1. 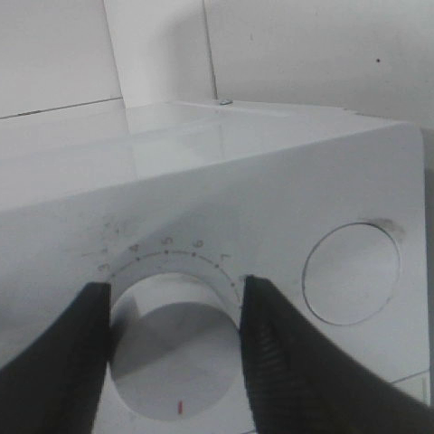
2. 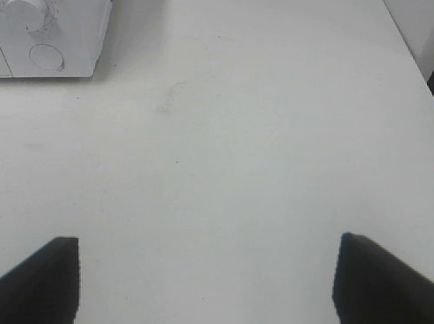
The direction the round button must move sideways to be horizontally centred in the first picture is left.
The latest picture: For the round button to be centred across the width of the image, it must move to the right.
